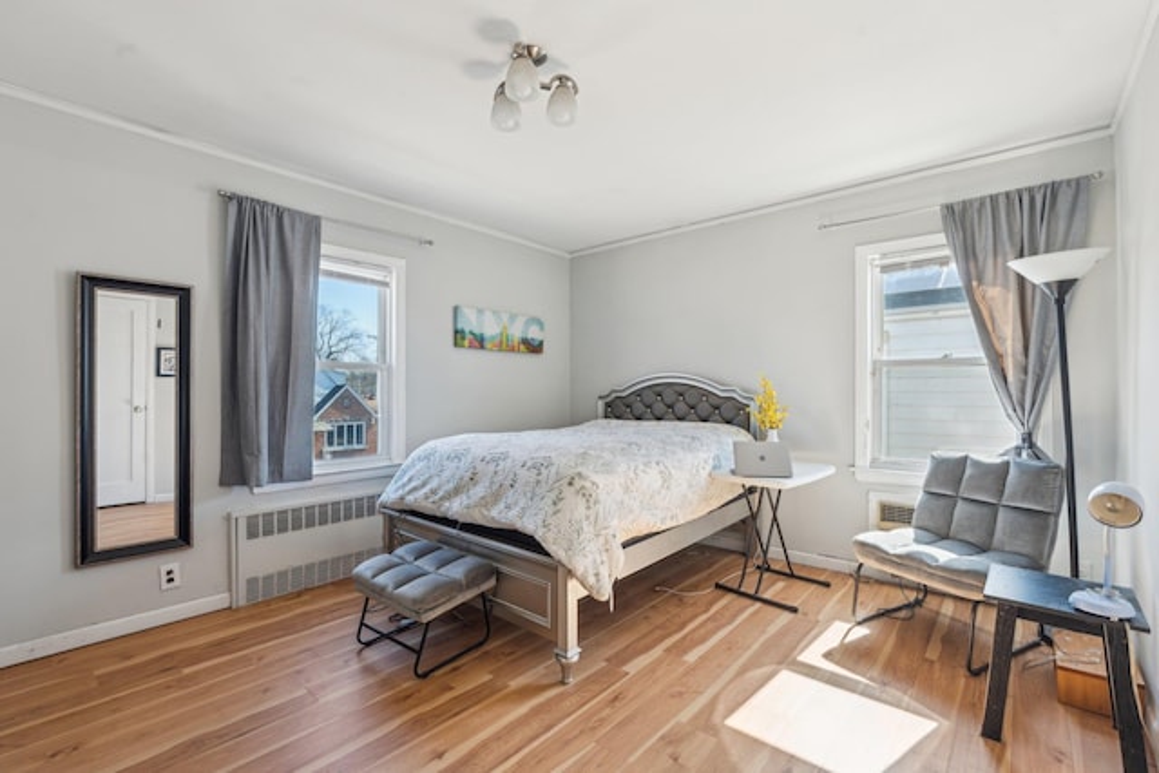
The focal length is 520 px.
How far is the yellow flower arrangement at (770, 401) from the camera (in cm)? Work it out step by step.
Endpoints: (759, 381), (782, 427)
Actual size ~ 33.6 cm
Apparent size = sqrt((782 - 759)**2 + (427 - 381)**2) = 51 px
Depth = focal length * actual size / apparent size = 520 * 33.6 / 51 = 342.6 cm
